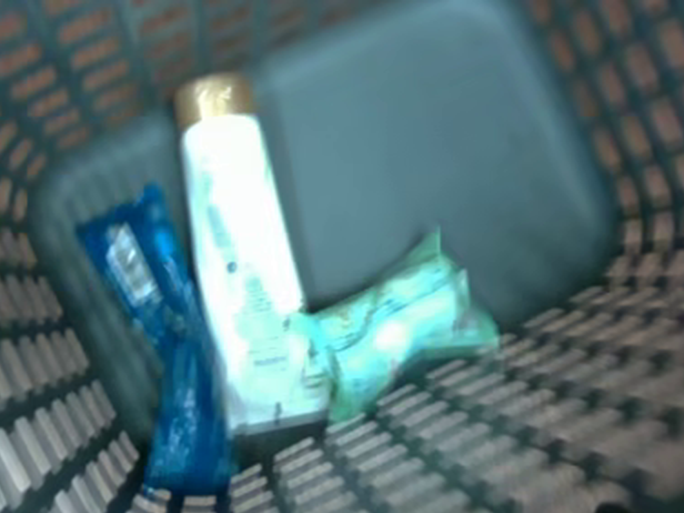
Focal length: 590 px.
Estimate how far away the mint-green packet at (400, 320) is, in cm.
35.5
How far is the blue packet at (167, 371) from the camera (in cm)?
34.9
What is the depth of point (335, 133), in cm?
38.9
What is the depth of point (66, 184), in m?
0.37
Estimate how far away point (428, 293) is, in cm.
34.8
